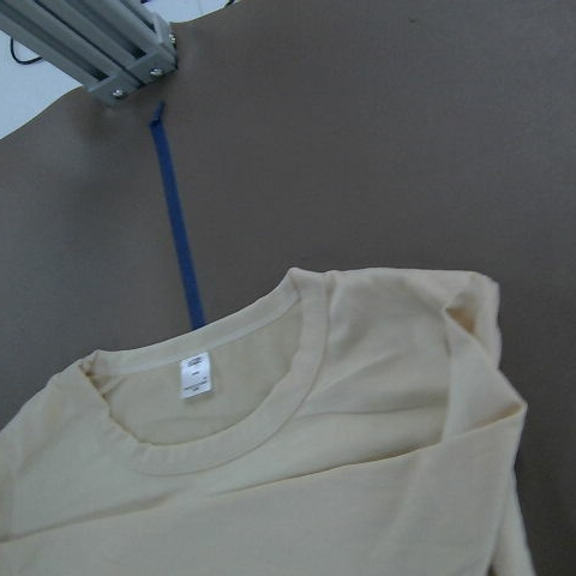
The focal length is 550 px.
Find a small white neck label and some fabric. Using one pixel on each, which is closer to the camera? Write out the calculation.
Small white neck label: pixel (196, 369), depth ≈ 34.3 cm
Fabric: pixel (348, 447), depth ≈ 30.0 cm
Compare the depths: 30.0 < 34.3
Answer: fabric
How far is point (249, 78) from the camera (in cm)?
37.2
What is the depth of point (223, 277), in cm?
35.2
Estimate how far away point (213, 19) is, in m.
0.39
